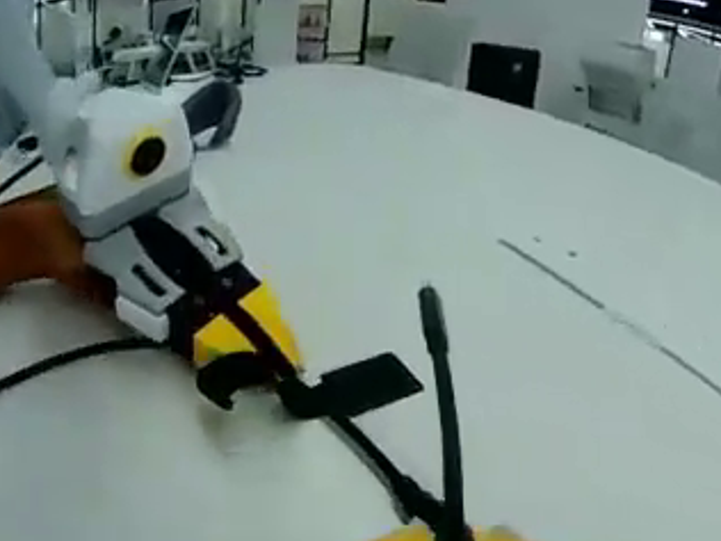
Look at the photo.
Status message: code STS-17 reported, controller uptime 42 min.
Based on this photo, what's the distance between the point at (x=624, y=69) and the spot at (x=662, y=350)?
95.3 inches.
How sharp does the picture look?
The picture is rather soft and blurry, with little fine detail.
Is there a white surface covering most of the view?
Yes, there is.
What distance separates the point at (x=416, y=304) from the point at (x=489, y=505)?
6.2 inches.
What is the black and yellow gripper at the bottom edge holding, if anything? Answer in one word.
Nothing
Who's closer to the camera, the point at (x=624, y=69) or the point at (x=158, y=382)?
The point at (x=158, y=382).
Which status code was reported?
The reported status code was STS-17.
Give me the range from the camera to the spot at (x=662, y=350).
10.7 inches.
